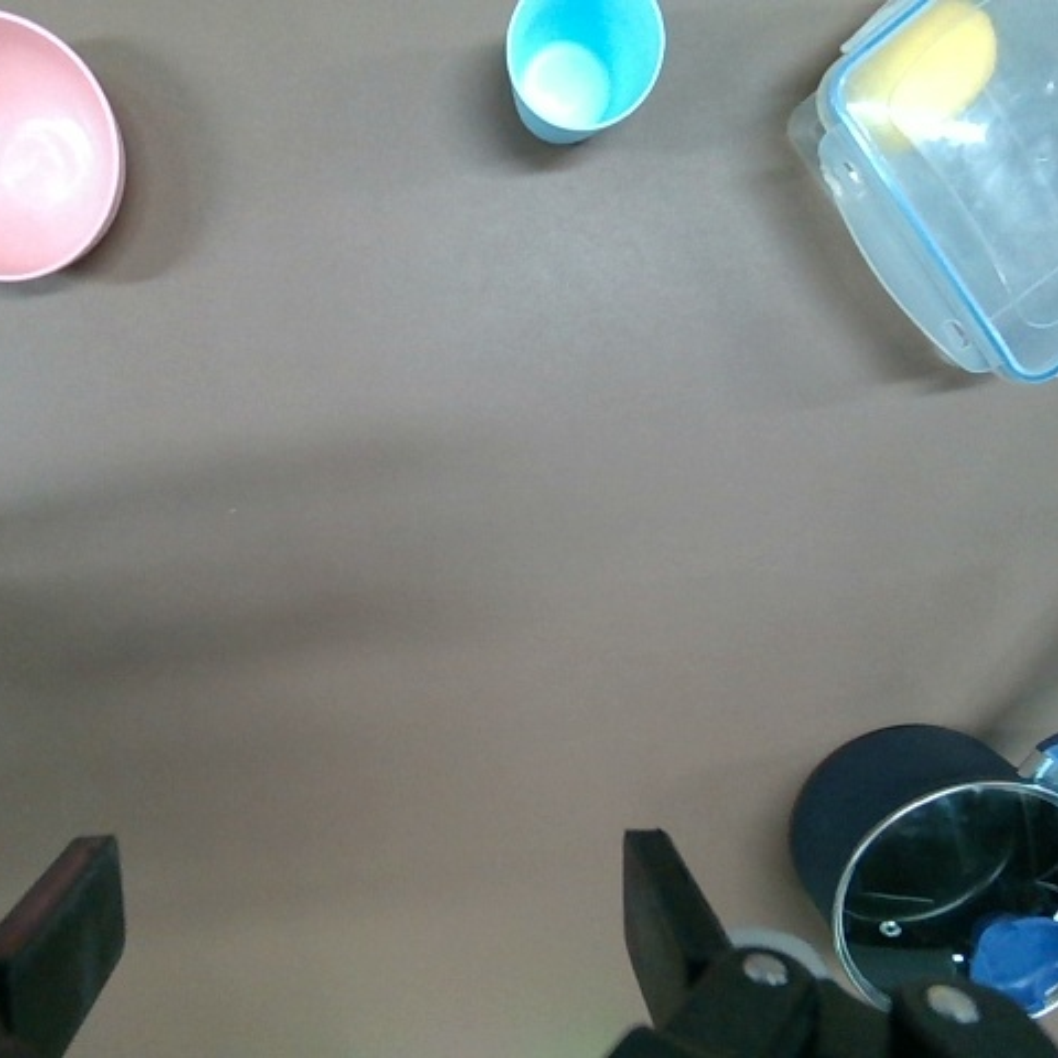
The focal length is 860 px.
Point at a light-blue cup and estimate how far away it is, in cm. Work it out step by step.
Pixel: (583, 56)
Opposite edges: (510, 71), (660, 71)
Apparent size = 660 - 510 = 150 px
Actual size ≈ 8.5 cm
Distance from the camera = focal length · actual size / apparent size = 860 · 8.5 / 150 = 48.7 cm
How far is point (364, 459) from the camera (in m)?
0.54
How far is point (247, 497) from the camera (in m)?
0.55
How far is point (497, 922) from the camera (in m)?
0.62
